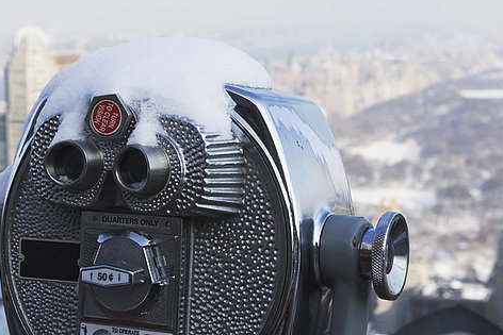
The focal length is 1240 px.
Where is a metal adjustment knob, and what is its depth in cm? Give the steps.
Location: (386, 255)
Edges: (384, 299), (390, 212)
Size in the image = sqrt((390 - 384)^2 + (299 - 212)^2) = 87 px
Actual size ≈ 8.4 cm
Depth = focal length * actual size / size in the image = 1240 * 8.4 / 87 = 119.7 cm
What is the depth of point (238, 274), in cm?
119.0
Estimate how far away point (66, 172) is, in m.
1.234
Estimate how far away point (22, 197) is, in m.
1.286
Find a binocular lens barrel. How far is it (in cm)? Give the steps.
Location: (74, 164)
Edges: (45, 161), (102, 167)
Size in the image = sqrt((102 - 45)^2 + (167 - 161)^2) = 57 px
Actual size ≈ 5.7 cm
Depth = focal length * actual size / size in the image = 1240 * 5.7 / 57 = 124.0 cm
